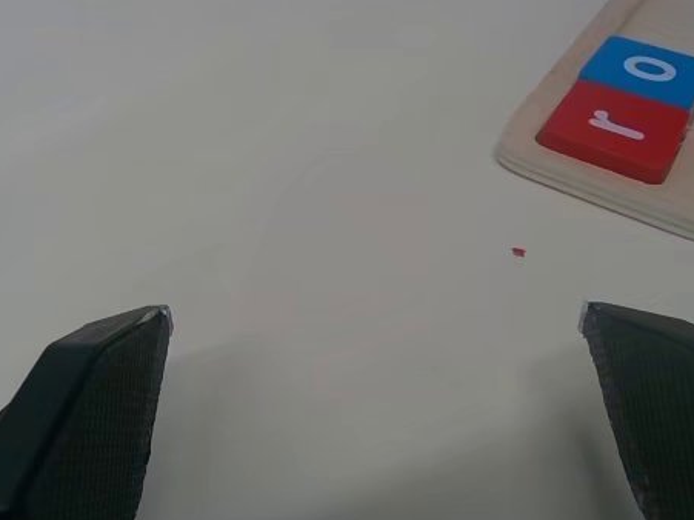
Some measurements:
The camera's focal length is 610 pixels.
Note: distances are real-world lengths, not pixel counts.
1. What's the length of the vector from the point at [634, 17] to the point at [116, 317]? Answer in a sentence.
I'd say 20.8 centimetres.
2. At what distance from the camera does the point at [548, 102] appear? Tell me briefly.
17.5 centimetres, roughly.
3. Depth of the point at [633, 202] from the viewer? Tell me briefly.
14.7 centimetres.
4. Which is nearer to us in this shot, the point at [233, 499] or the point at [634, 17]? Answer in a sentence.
The point at [233, 499] is closer.
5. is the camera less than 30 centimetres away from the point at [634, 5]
yes
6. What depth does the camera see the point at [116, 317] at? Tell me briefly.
Close to 9.4 centimetres.
